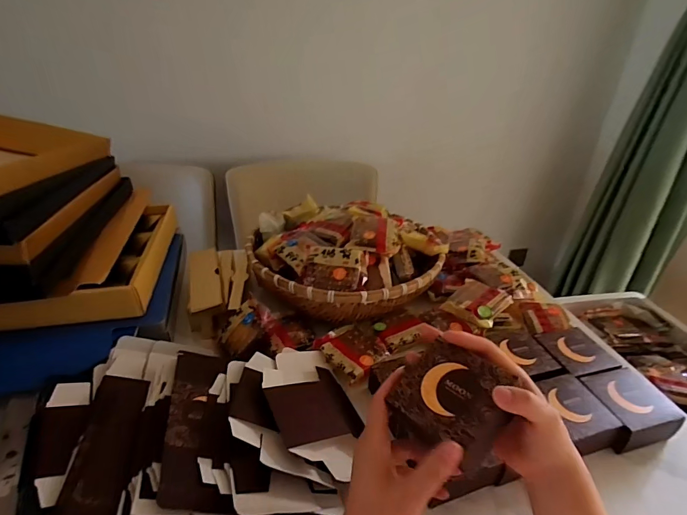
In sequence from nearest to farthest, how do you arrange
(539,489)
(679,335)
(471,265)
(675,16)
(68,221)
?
1. (539,489)
2. (68,221)
3. (471,265)
4. (679,335)
5. (675,16)

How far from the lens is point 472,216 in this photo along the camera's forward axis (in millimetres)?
1637

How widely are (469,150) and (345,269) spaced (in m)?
1.16

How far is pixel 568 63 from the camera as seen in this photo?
1.34 m

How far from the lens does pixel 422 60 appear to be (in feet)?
4.61

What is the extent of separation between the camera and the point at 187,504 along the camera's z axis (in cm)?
37.2

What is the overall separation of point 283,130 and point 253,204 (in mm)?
522

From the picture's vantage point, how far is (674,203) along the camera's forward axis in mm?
1151

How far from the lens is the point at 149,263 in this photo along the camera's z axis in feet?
2.05

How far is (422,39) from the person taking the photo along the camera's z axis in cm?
136.8

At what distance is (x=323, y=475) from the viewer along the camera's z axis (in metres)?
0.43

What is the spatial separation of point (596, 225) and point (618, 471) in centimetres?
105.7

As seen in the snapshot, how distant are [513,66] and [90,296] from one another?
1458 mm

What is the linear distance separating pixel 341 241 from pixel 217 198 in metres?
0.59

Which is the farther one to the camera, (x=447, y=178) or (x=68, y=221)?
(x=447, y=178)

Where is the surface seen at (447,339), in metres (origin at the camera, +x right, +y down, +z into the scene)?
(0.103, 0.081, 0.385)

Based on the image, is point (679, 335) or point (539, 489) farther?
point (679, 335)

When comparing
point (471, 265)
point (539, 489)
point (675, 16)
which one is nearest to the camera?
point (539, 489)

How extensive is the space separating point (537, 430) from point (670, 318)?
0.75 meters

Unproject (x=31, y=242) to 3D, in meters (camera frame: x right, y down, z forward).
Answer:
(-0.376, -0.018, 0.470)

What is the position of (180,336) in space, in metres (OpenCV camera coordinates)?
(-0.268, 0.130, 0.641)

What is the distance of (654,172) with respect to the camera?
3.741 ft

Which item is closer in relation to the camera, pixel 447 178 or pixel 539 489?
pixel 539 489
